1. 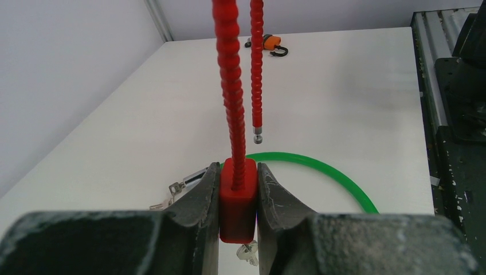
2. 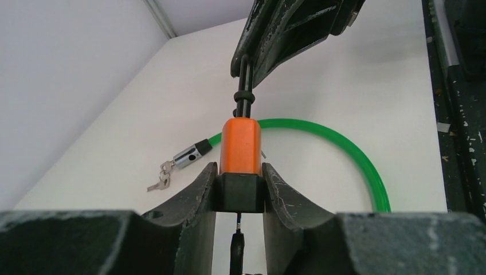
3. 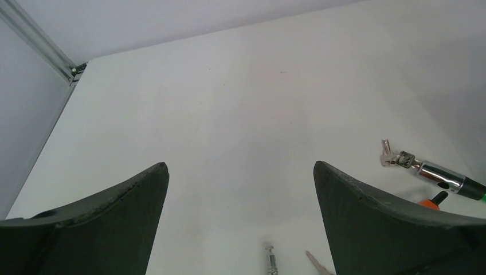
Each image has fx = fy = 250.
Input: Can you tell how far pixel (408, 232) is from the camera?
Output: 6.4 cm.
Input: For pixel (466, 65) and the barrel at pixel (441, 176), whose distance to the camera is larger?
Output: Pixel (466, 65).
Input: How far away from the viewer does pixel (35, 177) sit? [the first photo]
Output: 48.7 cm.
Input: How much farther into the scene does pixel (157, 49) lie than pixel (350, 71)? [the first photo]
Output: 32.7 cm.
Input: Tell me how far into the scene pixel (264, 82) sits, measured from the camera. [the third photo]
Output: 42.6 cm.
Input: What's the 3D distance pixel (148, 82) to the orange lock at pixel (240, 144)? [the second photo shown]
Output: 62.0 cm.
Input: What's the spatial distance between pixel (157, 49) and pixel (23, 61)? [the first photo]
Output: 39.0 cm.
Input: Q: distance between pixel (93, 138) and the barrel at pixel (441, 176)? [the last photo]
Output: 51.0 cm.
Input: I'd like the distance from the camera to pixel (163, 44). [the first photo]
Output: 81.2 cm.
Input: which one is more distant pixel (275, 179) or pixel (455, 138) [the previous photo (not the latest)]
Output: Pixel (455, 138).
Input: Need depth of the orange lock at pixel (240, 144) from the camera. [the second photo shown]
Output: 11.1 cm.
